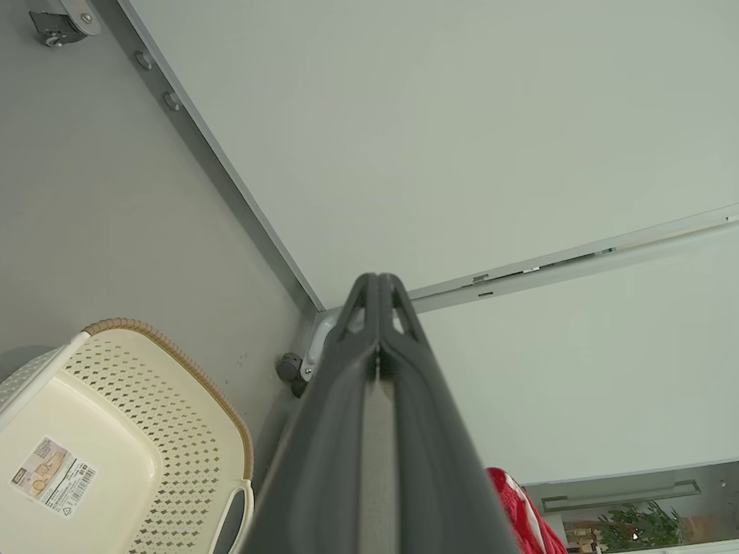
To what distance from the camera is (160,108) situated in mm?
725

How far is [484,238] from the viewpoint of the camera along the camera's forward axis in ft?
2.679

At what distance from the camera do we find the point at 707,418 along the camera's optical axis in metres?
1.118

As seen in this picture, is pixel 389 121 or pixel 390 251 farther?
pixel 390 251

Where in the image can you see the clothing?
(516, 512)

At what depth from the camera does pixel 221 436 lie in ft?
1.714

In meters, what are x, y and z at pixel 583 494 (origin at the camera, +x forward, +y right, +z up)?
(4.427, 2.527, -2.563)

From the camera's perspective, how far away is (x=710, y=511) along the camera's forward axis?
163.79 inches

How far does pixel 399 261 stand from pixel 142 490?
623 mm

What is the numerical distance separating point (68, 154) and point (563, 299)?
3.292 ft

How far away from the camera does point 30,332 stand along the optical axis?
441 mm

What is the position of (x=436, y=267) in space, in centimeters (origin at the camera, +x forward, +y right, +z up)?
(87.6, 15.6, 2.3)

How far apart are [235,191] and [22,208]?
45.7 cm

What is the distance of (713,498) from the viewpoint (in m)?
4.120

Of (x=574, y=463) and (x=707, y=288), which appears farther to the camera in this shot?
(x=574, y=463)

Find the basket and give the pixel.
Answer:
[81, 443]

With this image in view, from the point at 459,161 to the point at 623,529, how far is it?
5.545m

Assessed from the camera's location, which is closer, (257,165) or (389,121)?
(389,121)

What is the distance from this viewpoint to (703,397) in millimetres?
1059
